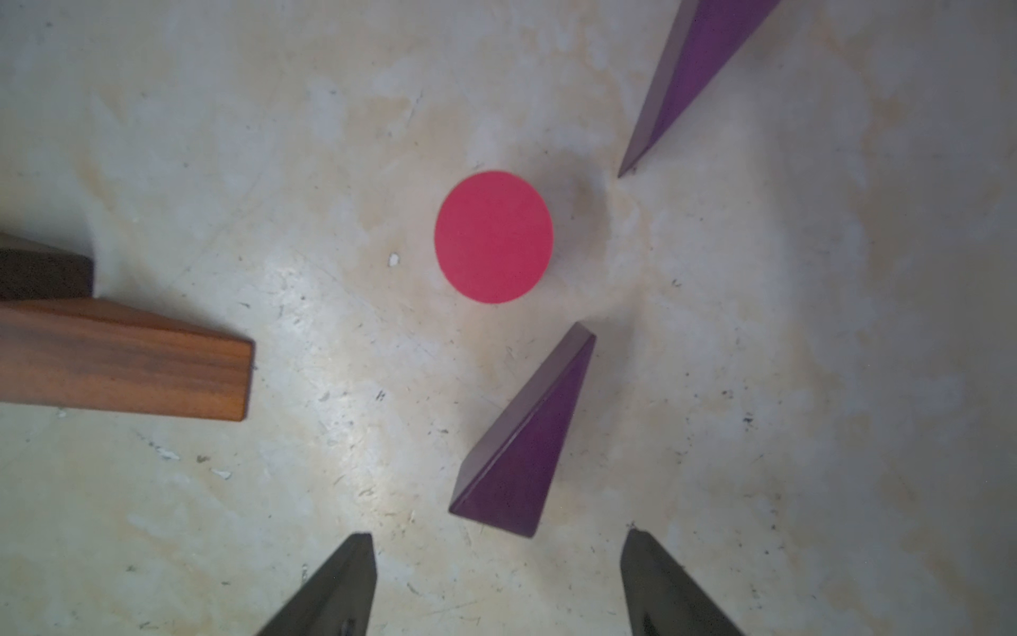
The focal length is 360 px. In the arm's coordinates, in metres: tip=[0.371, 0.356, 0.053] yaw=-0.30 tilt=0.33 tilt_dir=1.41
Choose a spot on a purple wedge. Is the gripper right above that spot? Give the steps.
Purple wedge: pixel (525, 435)
Where the gripper would land: (506, 509)
Gap right in the image: about 0.005 m
Gap up in the image: about 0.021 m
Image right, in the arm's axes = (cos(yaw), sin(yaw)) = (cos(-0.30), sin(-0.30)) = (0.955, -0.296)
Image up, in the arm's axes = (-sin(yaw), cos(yaw)) = (0.296, 0.955)
Move = gap right * image right + gap up * image up = 0.005 * (0.955, -0.296) + 0.021 * (0.296, 0.955) = (0.011, 0.019) m
New position = tip + move = (0.371, 0.356) + (0.011, 0.019) = (0.382, 0.375) m
Length of the move = sqrt(0.011^2 + 0.019^2) = 0.022 m
Lined up (within 0.02 m)? 0.022 >= 0.02, so no
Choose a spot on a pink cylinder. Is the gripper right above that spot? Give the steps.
Pink cylinder: pixel (493, 237)
Where the gripper would land: (506, 509)
Gap right in the image: about -0.004 m
Gap up in the image: about 0.074 m
Image right, in the arm's axes = (cos(yaw), sin(yaw)) = (cos(-0.30), sin(-0.30)) = (0.955, -0.296)
Image up, in the arm's axes = (-sin(yaw), cos(yaw)) = (0.296, 0.955)
Move = gap right * image right + gap up * image up = -0.004 * (0.955, -0.296) + 0.074 * (0.296, 0.955) = (0.018, 0.072) m
New position = tip + move = (0.371, 0.356) + (0.018, 0.072) = (0.389, 0.428) m
Length of the move = sqrt(0.018^2 + 0.072^2) = 0.074 m
Lined up (within 0.02 m)? 0.074 >= 0.02, so no
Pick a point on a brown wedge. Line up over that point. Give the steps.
Brown wedge: pixel (127, 358)
Where the gripper would land: (506, 509)
Gap right in the image: about -0.127 m
Gap up in the image: about 0.039 m
Image right, in the arm's axes = (cos(yaw), sin(yaw)) = (cos(-0.30), sin(-0.30)) = (0.955, -0.296)
Image up, in the arm's axes = (-sin(yaw), cos(yaw)) = (0.296, 0.955)
Move = gap right * image right + gap up * image up = -0.127 * (0.955, -0.296) + 0.039 * (0.296, 0.955) = (-0.110, 0.075) m
New position = tip + move = (0.371, 0.356) + (-0.110, 0.075) = (0.261, 0.431) m
Length of the move = sqrt((-0.110)^2 + 0.075^2) = 0.133 m
Lined up to begin with (within 0.02 m)? 0.133 >= 0.02, so no
